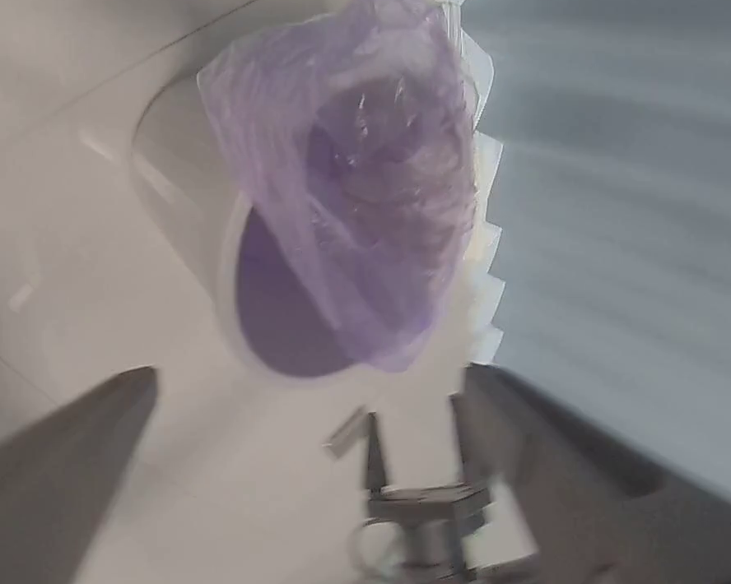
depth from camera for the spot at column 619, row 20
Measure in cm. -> About 40.9 centimetres from the camera.
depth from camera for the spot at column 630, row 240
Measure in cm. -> About 68.2 centimetres from the camera.
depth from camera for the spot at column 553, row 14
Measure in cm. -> About 45.4 centimetres from the camera.
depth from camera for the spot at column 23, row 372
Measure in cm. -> About 35.6 centimetres from the camera.
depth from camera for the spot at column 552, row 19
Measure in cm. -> About 45.6 centimetres from the camera.
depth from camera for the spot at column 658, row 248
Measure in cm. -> About 65.6 centimetres from the camera.
